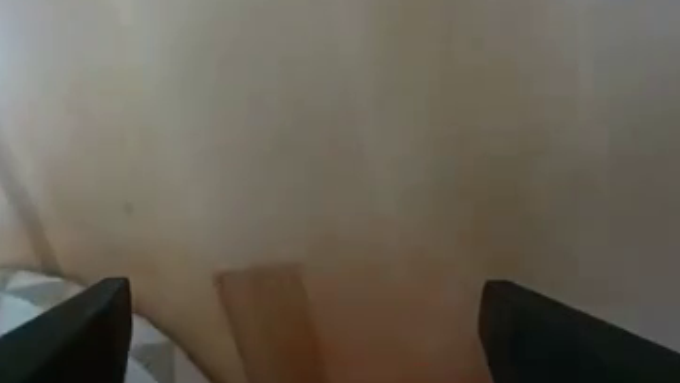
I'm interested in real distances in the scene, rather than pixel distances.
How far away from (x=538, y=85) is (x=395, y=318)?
61 millimetres

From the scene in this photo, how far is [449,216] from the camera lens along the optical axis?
13.3 cm

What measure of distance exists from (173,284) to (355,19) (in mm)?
83

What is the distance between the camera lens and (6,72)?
0.482ft

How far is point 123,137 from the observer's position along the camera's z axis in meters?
0.147

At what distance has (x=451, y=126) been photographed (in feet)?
0.413

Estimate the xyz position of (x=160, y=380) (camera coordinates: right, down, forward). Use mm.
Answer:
(-46, 48, 150)

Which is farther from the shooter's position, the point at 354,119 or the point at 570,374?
the point at 354,119

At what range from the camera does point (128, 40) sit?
0.138m

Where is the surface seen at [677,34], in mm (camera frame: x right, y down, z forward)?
(54, -25, 107)

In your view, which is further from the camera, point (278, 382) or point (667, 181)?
point (278, 382)

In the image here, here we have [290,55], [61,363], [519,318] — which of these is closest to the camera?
[61,363]

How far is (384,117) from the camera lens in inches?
5.05

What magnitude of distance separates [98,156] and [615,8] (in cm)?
11.7

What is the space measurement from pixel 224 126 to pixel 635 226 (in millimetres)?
86

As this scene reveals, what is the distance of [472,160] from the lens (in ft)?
0.419

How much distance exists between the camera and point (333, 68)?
12.8cm

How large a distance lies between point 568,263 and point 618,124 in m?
0.030

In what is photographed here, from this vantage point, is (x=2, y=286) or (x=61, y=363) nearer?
(x=61, y=363)

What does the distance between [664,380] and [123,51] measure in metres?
0.123

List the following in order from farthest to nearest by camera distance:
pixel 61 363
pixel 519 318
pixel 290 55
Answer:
pixel 290 55 > pixel 519 318 > pixel 61 363

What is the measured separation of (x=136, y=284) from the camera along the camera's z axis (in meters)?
0.161

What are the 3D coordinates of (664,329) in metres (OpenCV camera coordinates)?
(0.062, 0.027, 0.127)
